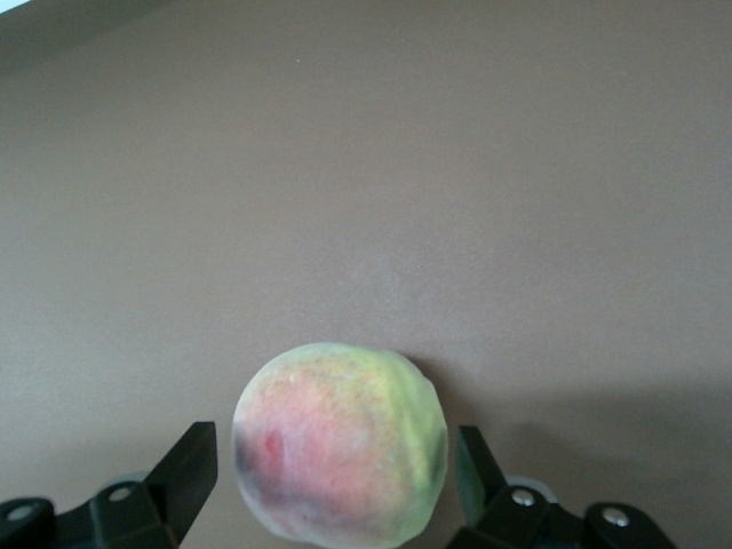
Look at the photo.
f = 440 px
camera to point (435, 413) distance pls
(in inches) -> 5.9
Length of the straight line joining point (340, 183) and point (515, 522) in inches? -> 6.6
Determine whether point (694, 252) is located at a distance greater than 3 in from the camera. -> Yes
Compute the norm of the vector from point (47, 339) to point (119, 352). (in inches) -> 2.2
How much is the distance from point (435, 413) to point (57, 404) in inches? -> 8.9
